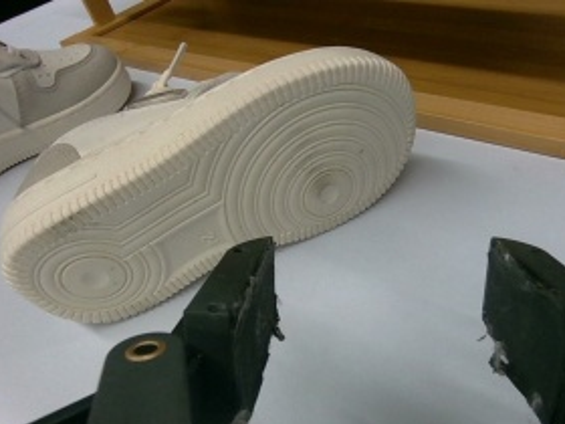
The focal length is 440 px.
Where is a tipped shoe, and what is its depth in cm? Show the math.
Position in the image: (206, 172)
Edges: (3, 266), (410, 90)
Apparent size = sqrt((410 - 3)^2 + (266 - 90)^2) = 443 px
Real size: about 15.7 cm
Distance = focal length * real size / apparent size = 440 * 15.7 / 443 = 15.6 cm
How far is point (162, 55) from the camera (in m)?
0.330
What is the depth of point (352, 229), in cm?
19.6
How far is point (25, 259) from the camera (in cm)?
14.2
